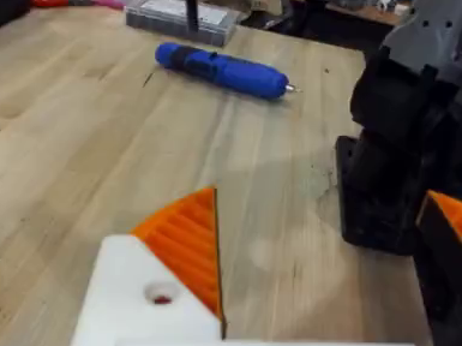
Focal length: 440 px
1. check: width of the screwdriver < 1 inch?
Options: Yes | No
No
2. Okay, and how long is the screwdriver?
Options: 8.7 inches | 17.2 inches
8.7 inches
